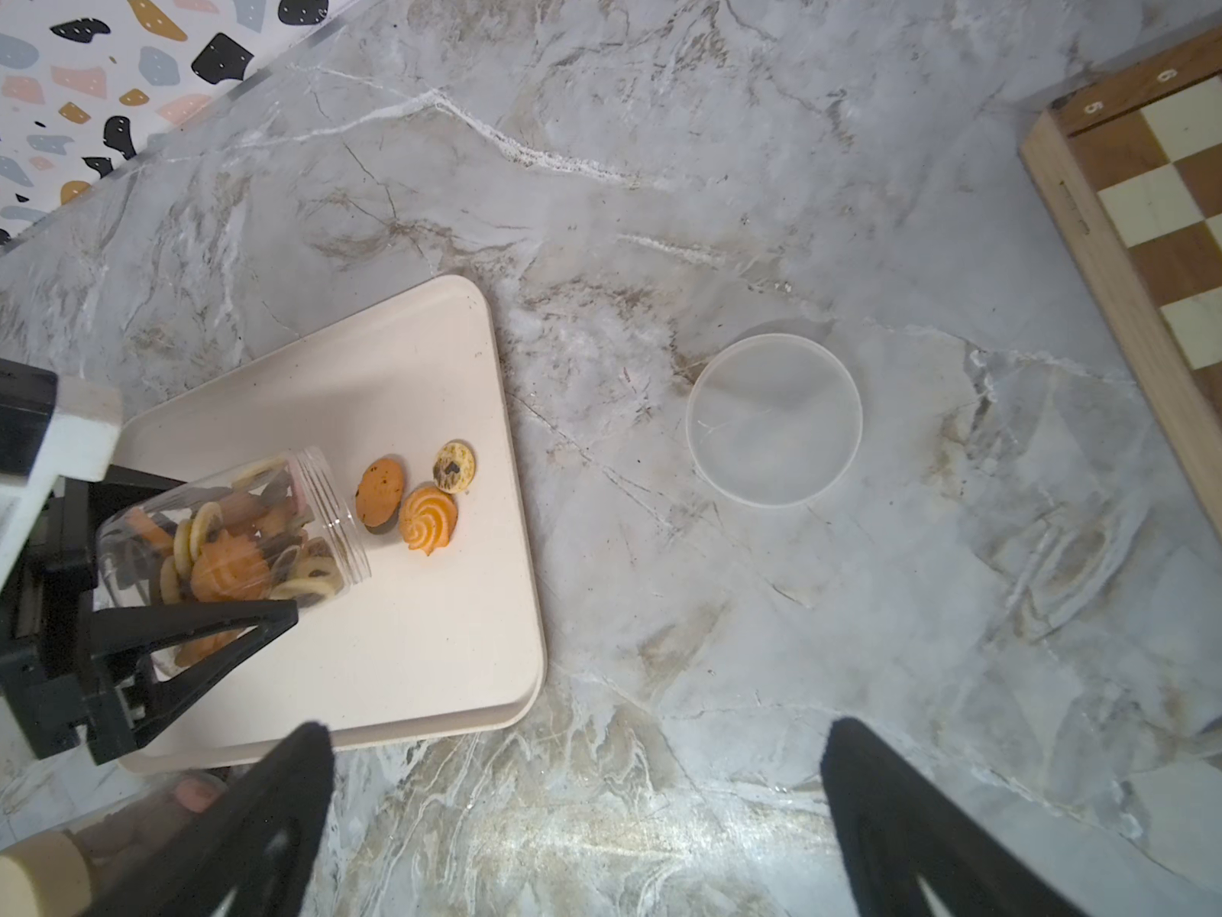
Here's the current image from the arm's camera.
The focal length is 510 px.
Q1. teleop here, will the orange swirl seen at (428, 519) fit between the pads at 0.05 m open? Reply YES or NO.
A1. YES.

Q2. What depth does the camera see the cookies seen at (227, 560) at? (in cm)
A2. Around 23.9 cm.

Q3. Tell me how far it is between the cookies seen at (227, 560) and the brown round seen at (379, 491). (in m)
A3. Around 0.110 m.

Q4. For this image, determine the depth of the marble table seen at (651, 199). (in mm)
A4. Around 314 mm.

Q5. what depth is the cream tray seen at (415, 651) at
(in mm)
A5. Around 326 mm.

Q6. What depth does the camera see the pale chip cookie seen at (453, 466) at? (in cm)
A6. Around 33.1 cm.

